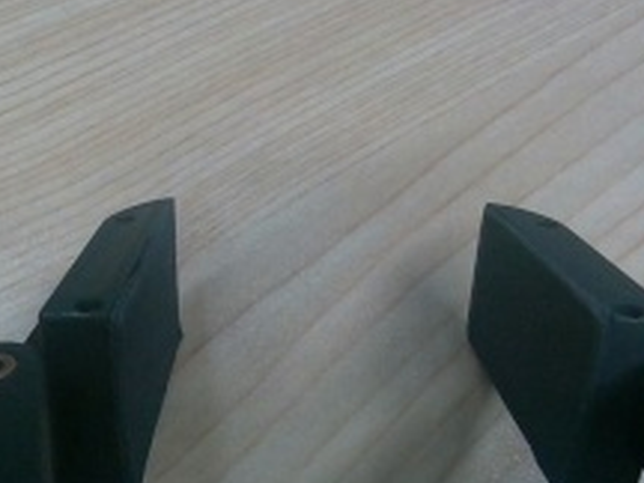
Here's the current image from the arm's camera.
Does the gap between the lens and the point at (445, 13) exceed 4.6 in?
Yes.
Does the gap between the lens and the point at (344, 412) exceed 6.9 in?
No.
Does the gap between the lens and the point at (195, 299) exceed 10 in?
No.
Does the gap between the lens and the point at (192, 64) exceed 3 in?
Yes.
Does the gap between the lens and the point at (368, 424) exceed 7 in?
No.
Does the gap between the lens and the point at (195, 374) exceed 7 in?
No.
